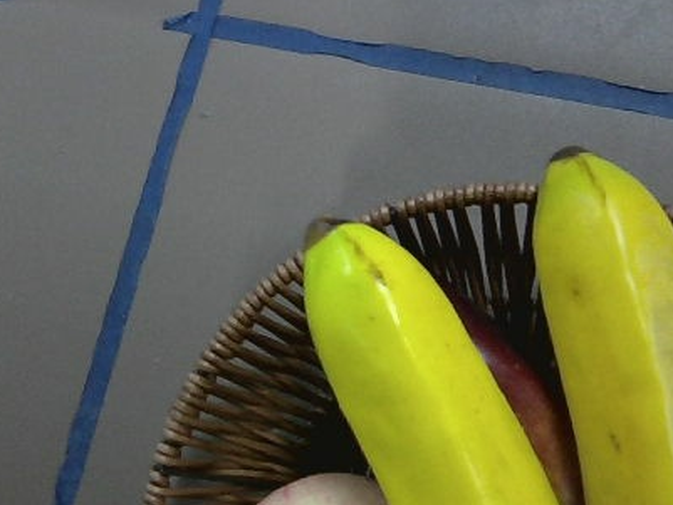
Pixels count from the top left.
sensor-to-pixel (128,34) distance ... 32.4 cm
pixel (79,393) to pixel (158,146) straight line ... 10.3 cm
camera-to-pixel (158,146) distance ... 31.4 cm
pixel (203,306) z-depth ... 30.1 cm
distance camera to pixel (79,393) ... 30.4 cm
